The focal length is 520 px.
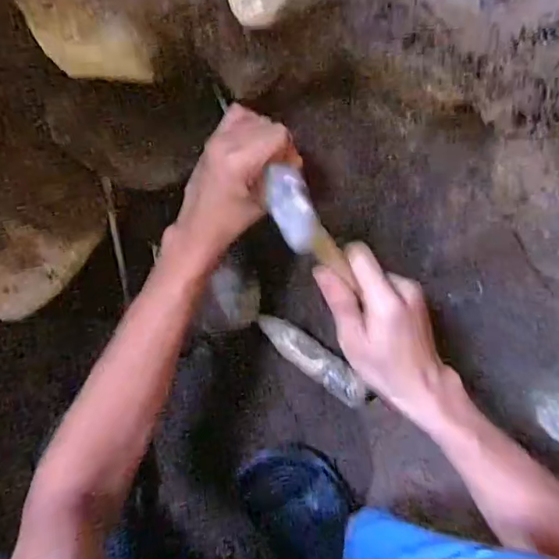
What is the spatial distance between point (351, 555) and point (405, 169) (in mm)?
396

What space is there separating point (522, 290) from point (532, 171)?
0.441 feet

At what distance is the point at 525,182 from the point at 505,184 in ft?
0.05

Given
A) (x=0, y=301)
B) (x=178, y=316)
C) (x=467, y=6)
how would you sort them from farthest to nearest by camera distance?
(x=0, y=301) > (x=178, y=316) > (x=467, y=6)

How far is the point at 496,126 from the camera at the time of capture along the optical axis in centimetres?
40.7

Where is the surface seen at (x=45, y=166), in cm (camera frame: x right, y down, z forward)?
(-21.1, -10.2, 46.6)

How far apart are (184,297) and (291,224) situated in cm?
14.0

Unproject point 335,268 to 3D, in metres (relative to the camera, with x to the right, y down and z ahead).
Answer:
(0.040, -0.008, 0.373)

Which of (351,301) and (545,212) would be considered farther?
(545,212)

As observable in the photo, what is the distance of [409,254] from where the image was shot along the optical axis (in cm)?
54.0

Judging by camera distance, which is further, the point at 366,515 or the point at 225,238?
the point at 366,515

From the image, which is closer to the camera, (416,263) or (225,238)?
(225,238)

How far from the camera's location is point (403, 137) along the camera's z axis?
504 millimetres

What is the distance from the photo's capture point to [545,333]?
0.49m

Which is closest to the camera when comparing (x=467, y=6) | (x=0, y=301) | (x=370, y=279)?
(x=467, y=6)

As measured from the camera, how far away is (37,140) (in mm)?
456

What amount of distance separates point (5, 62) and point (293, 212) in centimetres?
28.6

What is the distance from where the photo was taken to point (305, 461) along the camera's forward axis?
1.894 ft

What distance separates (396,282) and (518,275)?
17.3 cm

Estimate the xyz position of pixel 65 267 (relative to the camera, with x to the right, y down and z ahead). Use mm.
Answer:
(-205, -12, 493)

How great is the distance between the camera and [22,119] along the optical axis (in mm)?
442

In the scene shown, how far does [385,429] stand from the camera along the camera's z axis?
60.6 centimetres

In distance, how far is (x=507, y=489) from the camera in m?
0.40
